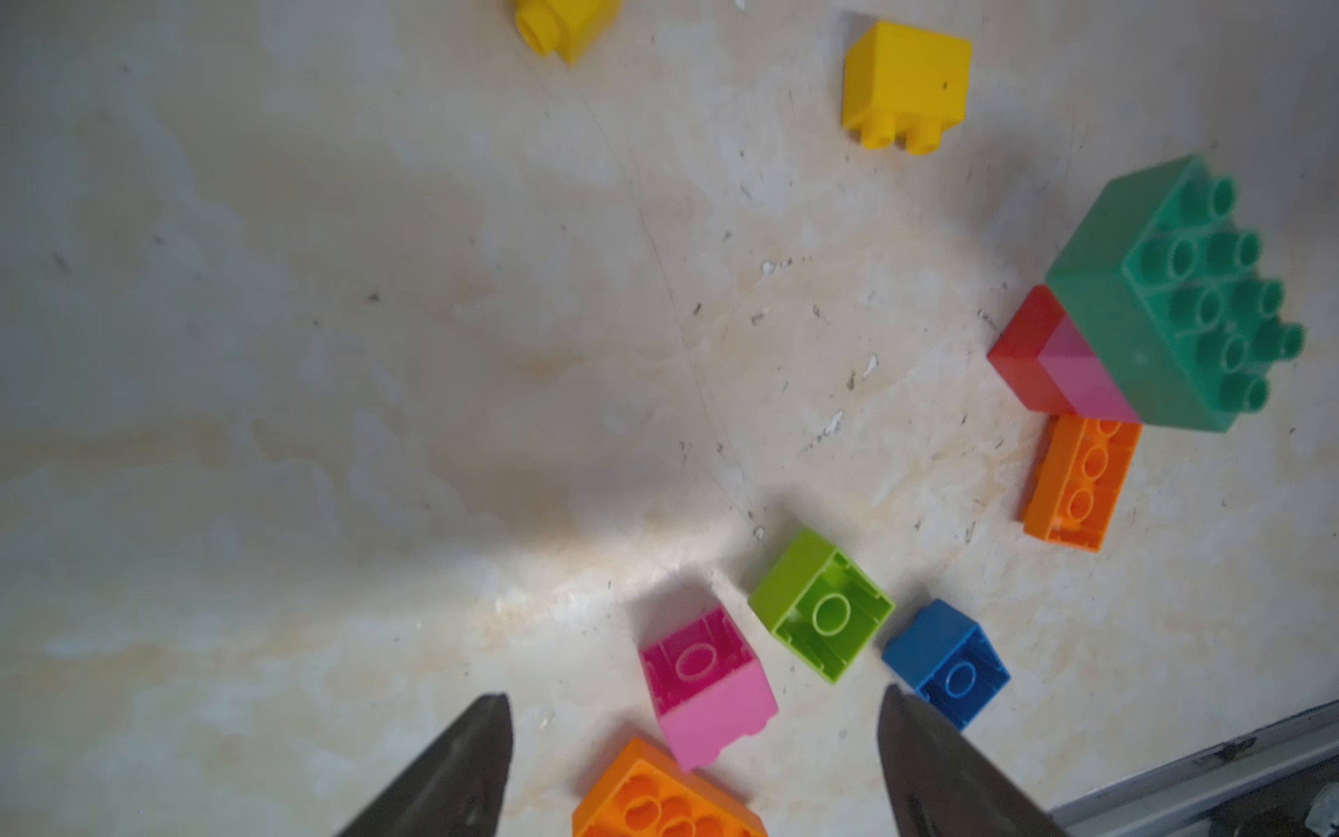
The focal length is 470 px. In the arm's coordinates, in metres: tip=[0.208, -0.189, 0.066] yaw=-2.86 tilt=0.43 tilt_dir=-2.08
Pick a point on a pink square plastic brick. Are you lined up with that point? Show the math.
Pink square plastic brick: at (713, 699)
Spot straight below the gripper: (632, 588)
Gap right in the picture ≈ 0.016 m
Gap up in the picture ≈ -0.020 m
Picture right, in the arm's axes = (cos(yaw), sin(yaw)) = (cos(-2.86), sin(-2.86)) = (-0.961, -0.278)
Picture up, in the arm's axes = (-sin(yaw), cos(yaw)) = (0.278, -0.961)
Move = gap right × picture right + gap up × picture up = 0.016 × (-0.961, -0.278) + (-0.020) × (0.278, -0.961) = (-0.021, 0.015) m
Goal = tip + move = (0.208, -0.189) + (-0.021, 0.015) = (0.187, -0.174) m
Distance to move = √((-0.021)² + 0.015²) = 0.026 m
Lined up (within 0.02 m)? 0.026 ≥ 0.02, so no
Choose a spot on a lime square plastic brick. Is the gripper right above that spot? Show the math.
Lime square plastic brick: at (820, 605)
Spot straight below the gripper: (632, 588)
Gap right in the picture ≈ 0.058 m
Gap up in the picture ≈ -0.007 m
Picture right, in the arm's axes = (cos(yaw), sin(yaw)) = (cos(-2.86), sin(-2.86)) = (-0.961, -0.278)
Picture up, in the arm's axes = (-sin(yaw), cos(yaw)) = (0.278, -0.961)
Move = gap right × picture right + gap up × picture up = 0.058 × (-0.961, -0.278) + (-0.007) × (0.278, -0.961) = (-0.058, -0.009) m
Goal = tip + move = (0.208, -0.189) + (-0.058, -0.009) = (0.150, -0.198) m
Distance to move = √((-0.058)² + (-0.009)²) = 0.059 m
Lined up (within 0.02 m)? 0.059 ≥ 0.02, so no
